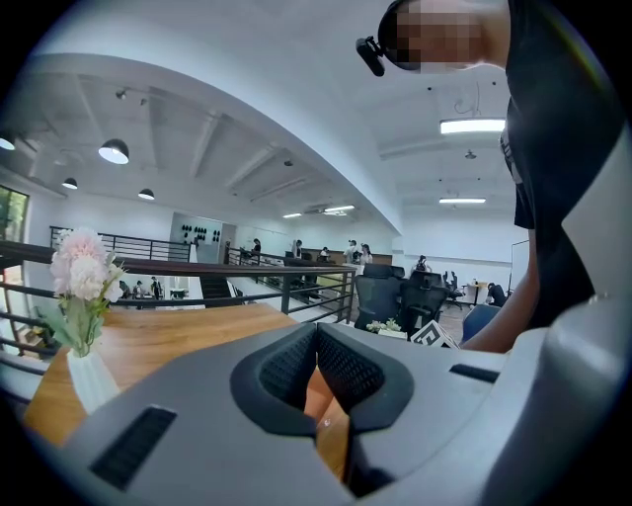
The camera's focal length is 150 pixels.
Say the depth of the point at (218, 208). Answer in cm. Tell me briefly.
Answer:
The depth of the point at (218, 208) is 575cm.
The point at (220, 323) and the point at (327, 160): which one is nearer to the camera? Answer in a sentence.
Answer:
Checking the point at (220, 323) against the point at (327, 160), the one with less depth is the point at (220, 323).
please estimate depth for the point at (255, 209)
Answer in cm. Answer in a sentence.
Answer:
In this image, the depth of the point at (255, 209) is roughly 620cm.
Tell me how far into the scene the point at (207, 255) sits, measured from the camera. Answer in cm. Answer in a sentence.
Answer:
The distance from the camera to the point at (207, 255) is 586cm.
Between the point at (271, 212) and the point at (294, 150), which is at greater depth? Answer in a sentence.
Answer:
In terms of distance to the camera, between the point at (271, 212) and the point at (294, 150) the larger belongs to the point at (271, 212).
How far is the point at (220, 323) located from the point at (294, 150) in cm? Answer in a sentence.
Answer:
The point at (220, 323) and the point at (294, 150) sit about 168cm from each other.
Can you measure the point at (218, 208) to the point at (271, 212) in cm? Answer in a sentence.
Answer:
Between the point at (218, 208) and the point at (271, 212), the distance is 235cm.
